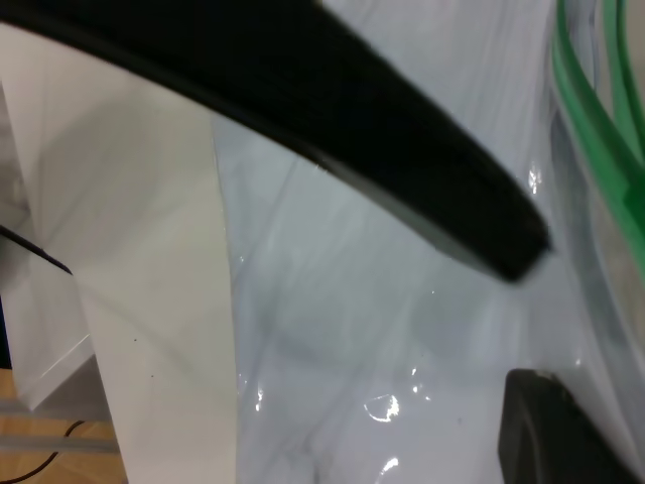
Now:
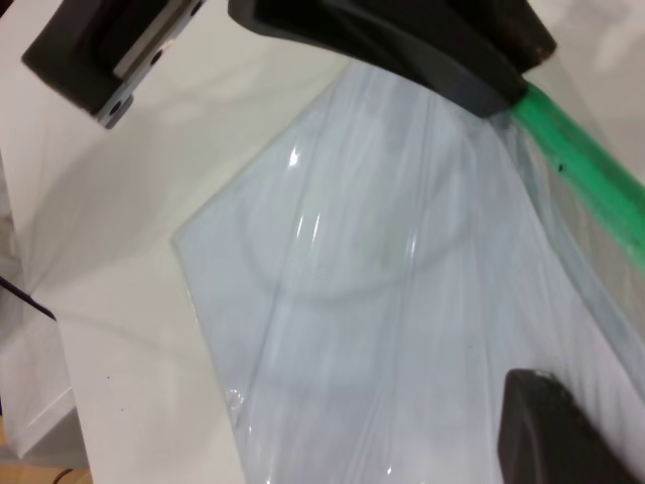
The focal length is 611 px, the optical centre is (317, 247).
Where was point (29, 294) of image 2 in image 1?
[42, 248]
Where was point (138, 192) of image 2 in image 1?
[159, 136]
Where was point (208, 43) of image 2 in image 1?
out of view
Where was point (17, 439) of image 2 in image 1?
[28, 392]
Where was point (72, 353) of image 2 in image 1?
[90, 316]
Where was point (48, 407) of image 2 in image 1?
[59, 360]
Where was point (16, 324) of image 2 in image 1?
[22, 274]
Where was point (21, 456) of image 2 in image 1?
[33, 409]
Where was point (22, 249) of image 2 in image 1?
[30, 200]
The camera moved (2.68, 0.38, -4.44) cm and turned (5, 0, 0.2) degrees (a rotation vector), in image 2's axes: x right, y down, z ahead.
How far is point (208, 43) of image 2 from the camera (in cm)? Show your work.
Same point in image 1: out of view, so can't triangulate
Estimated depth: about 42.9 cm
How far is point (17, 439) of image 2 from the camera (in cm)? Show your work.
Same point in image 1: (28, 392)
Lens distortion: small
With the camera's turn undone = (28, 392) rotated by (-5, 0, -0.2) degrees = (21, 451)
Disparity in y = 451 - 439 = 12 px
Pixels from centre = 451 - 247 = 204 px
Depth = (focal length * move down - pixels from centre * move ahead) / disparity = (611 * 0.38 - 204 * (-4.44)) / 12 = (232.18 - (-905.76)) / 12 = 1137.94 / 12 = 94.8 cm
